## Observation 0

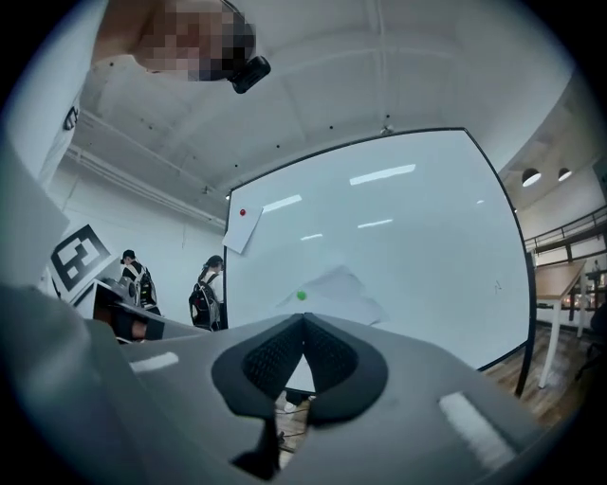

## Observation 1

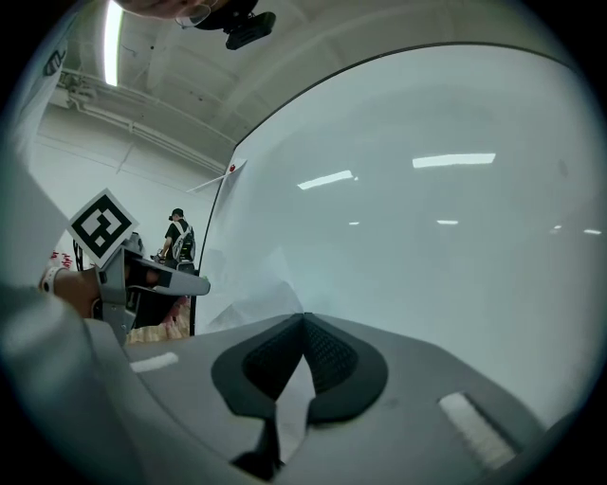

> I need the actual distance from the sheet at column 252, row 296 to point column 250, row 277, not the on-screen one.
0.03 meters
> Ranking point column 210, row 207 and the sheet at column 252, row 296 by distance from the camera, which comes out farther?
point column 210, row 207
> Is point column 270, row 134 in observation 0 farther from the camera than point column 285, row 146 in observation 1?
yes
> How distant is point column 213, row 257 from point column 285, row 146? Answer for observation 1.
0.34 meters
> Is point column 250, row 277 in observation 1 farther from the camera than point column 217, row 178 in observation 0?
no
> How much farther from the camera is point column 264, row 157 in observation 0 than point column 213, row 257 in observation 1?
2.08 meters
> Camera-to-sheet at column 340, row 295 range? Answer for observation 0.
0.37 meters
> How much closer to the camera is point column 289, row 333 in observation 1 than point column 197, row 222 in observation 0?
2.68 meters
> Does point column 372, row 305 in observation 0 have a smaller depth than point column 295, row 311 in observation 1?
no
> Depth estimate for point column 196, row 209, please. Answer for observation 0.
2.39 meters
